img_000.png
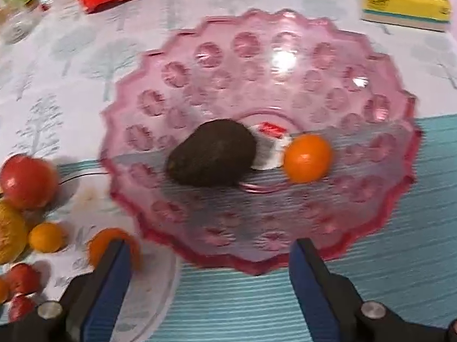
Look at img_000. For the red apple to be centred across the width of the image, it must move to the right.
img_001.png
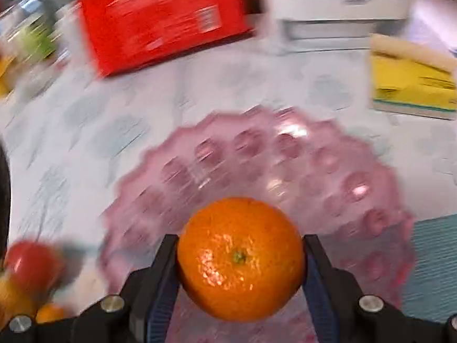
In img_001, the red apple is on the left.
